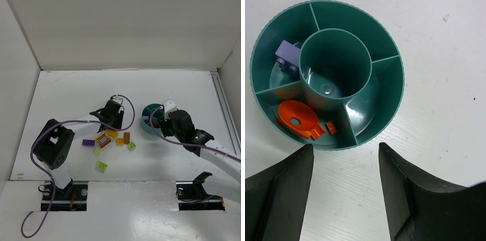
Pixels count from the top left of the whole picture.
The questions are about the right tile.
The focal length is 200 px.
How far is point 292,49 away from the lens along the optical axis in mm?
213

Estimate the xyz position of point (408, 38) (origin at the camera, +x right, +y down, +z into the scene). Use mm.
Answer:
(69, -133, 327)

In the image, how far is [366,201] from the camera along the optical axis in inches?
11.04

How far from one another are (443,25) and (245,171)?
38.3 centimetres

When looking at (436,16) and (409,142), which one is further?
(436,16)

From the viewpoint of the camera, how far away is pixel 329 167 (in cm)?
27.1

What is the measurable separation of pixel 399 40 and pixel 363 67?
164mm

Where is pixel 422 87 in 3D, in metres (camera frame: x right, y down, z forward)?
(0.091, -0.054, 0.325)

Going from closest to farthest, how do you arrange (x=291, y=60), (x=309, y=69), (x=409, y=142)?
(x=291, y=60) < (x=309, y=69) < (x=409, y=142)

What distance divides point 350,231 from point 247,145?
181 millimetres

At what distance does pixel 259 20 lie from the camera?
0.263 metres

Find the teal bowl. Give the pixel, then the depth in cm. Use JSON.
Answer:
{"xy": [397, 95], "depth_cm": 21.3}

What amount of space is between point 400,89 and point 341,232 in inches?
8.09

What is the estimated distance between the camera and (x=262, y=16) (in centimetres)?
26.4

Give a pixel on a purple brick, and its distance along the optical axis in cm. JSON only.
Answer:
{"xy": [288, 55], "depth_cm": 21.1}

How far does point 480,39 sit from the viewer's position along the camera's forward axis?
36.9 cm

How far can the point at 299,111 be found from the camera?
0.234 metres

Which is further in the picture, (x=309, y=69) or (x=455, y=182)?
(x=455, y=182)

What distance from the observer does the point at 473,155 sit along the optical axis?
0.340 m
